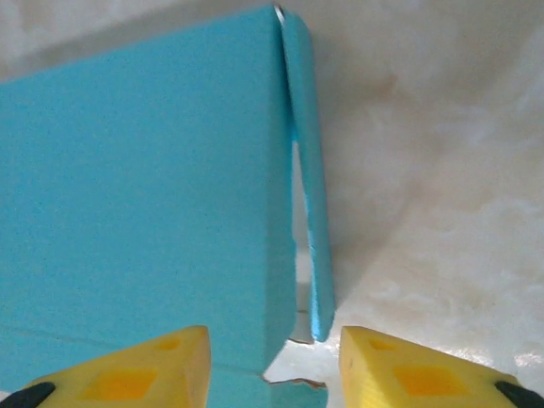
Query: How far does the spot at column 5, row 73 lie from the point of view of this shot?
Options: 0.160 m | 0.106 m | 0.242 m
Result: 0.242 m
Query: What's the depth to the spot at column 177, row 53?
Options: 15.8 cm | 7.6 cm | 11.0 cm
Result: 15.8 cm
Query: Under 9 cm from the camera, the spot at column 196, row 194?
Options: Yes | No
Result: No
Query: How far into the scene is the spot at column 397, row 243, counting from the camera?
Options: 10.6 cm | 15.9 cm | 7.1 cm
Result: 15.9 cm
